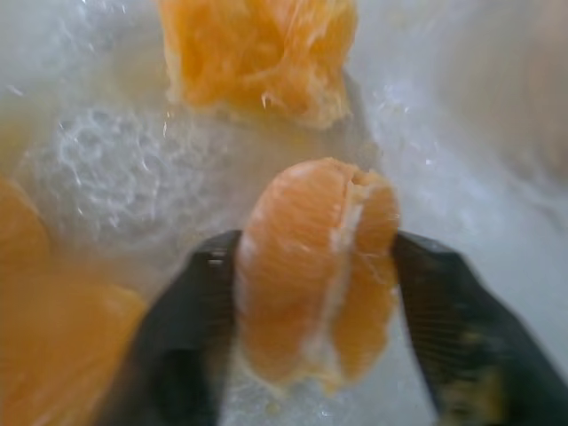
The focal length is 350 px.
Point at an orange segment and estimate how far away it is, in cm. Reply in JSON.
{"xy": [251, 55], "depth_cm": 8.7}
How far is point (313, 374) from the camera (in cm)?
9.2
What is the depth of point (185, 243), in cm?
10.6
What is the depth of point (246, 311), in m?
0.090
